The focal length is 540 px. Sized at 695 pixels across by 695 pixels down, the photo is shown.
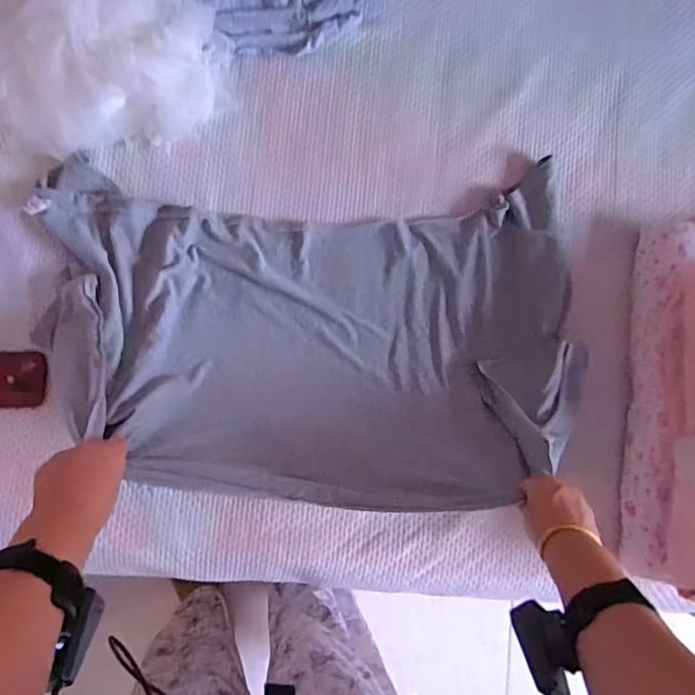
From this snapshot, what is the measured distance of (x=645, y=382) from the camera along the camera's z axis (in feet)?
2.812

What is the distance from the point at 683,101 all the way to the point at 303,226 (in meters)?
0.710

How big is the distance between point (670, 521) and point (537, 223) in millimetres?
478

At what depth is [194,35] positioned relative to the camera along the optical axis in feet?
2.627

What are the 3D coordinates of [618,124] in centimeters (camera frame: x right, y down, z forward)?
(46.6, -38.7, 96.4)

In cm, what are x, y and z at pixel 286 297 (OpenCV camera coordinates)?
(-9.8, -8.0, 83.7)

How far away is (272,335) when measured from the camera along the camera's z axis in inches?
32.39

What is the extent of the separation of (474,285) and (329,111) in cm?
37.1

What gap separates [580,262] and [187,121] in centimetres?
67.7

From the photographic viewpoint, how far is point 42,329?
2.550 ft

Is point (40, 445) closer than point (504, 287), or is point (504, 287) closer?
point (40, 445)

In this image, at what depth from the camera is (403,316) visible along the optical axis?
0.859 meters

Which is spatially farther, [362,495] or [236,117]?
[236,117]

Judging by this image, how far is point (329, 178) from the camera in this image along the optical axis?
872mm

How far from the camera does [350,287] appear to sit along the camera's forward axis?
33.52 inches

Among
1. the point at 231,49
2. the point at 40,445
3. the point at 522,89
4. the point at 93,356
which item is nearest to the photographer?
the point at 93,356

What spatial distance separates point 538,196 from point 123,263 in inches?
26.27

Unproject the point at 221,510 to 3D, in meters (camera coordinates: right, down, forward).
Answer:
(-0.187, 0.239, 0.784)

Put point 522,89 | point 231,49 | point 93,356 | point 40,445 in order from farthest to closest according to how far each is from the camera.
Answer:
point 522,89 → point 231,49 → point 40,445 → point 93,356

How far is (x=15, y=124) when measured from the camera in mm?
748

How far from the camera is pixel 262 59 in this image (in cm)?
85.8

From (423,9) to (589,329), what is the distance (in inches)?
24.10
